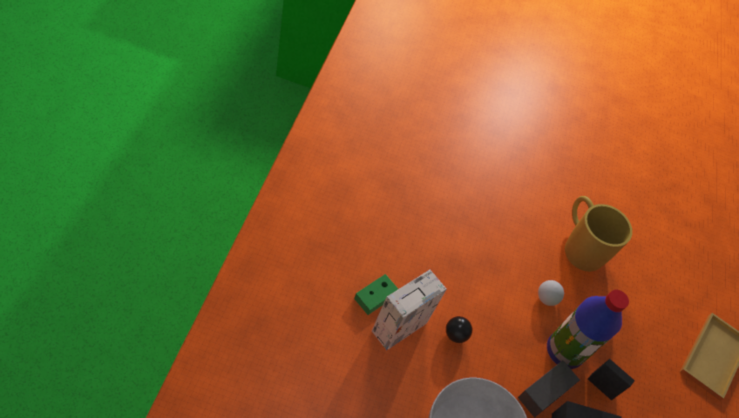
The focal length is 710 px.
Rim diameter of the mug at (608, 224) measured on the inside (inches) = 3.0
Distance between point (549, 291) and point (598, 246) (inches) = 4.5
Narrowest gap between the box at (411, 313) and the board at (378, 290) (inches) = 1.0
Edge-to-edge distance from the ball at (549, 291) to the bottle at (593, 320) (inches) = 1.6
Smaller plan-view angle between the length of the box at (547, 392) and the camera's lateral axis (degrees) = 37
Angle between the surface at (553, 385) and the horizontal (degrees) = 0
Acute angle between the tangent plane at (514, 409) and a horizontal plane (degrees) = 82
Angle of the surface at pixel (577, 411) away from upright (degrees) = 90
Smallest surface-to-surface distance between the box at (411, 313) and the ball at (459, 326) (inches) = 1.1
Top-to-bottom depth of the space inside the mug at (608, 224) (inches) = 3.5
